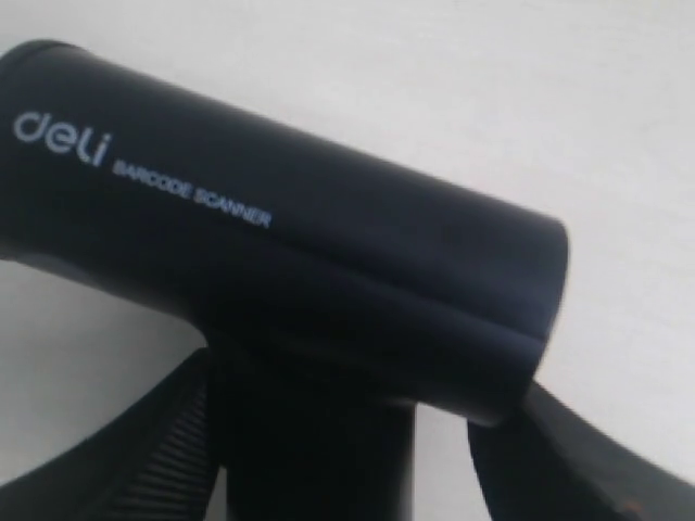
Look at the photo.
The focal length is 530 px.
Is pixel (249, 41) located more distant from the camera compared to pixel (402, 356)? Yes.
Given pixel (567, 40) and pixel (220, 369), return the one farther from the camera. That's pixel (567, 40).
How far does pixel (200, 236) lie from the point of view of this shot? Its depth is about 78 mm.
